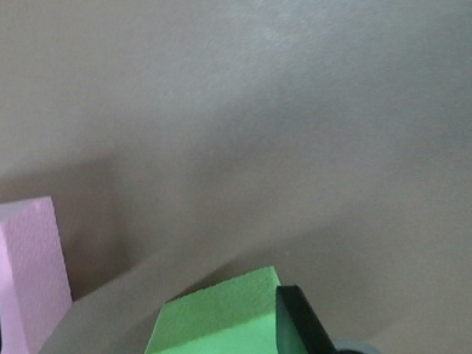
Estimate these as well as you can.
Input: Is it wrong to say the green block at (211, 352) isn't to the right of the purple block at (1, 247)?
Output: Yes.
Input: To move the purple block at (1, 247) away from the middle of the image, do I slide it right or left?
Output: Left.
